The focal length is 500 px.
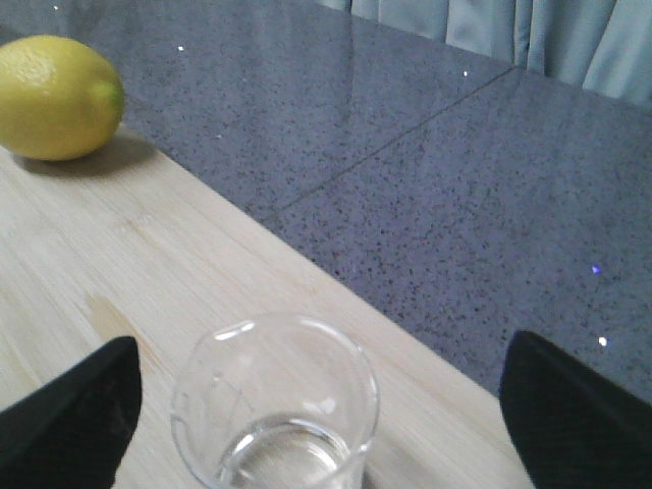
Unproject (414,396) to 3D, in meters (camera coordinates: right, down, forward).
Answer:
(0.031, 0.059, 0.183)

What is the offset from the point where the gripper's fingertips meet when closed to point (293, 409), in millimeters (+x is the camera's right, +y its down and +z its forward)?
(-14, 31, 61)

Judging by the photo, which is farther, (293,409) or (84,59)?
(84,59)

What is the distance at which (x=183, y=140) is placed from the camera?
36.3cm

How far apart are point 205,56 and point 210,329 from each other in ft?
1.173

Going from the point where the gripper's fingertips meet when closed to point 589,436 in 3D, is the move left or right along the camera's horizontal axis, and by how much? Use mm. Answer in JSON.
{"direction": "right", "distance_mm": 44}

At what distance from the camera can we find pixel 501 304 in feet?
0.802

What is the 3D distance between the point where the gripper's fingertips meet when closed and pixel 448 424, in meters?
0.078

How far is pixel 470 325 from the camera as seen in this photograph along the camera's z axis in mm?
234

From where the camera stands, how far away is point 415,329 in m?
0.232

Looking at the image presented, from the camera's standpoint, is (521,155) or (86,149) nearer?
(86,149)

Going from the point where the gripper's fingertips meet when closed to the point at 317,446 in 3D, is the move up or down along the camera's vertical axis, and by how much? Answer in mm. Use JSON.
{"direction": "down", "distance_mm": 39}

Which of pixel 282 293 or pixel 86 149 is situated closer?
pixel 282 293

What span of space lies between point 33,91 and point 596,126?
37.6 cm

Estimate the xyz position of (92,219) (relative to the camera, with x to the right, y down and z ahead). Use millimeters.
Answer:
(-122, -7, 258)

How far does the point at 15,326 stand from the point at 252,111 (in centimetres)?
24.5

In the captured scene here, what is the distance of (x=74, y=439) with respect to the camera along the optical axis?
8.7 centimetres

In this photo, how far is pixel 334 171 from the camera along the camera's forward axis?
333mm

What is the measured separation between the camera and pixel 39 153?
27.3 centimetres

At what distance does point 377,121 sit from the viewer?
0.389m

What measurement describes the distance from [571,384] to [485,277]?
0.560ft

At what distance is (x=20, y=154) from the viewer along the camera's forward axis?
27.9 centimetres

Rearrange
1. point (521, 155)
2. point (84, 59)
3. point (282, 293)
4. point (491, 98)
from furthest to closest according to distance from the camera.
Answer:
point (491, 98) > point (521, 155) > point (84, 59) > point (282, 293)

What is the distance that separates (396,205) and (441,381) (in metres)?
0.138

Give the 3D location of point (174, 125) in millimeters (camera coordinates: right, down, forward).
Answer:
(-117, -82, 378)

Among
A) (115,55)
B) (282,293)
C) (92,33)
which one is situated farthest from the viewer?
(92,33)

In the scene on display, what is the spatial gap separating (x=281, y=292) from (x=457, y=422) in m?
0.090
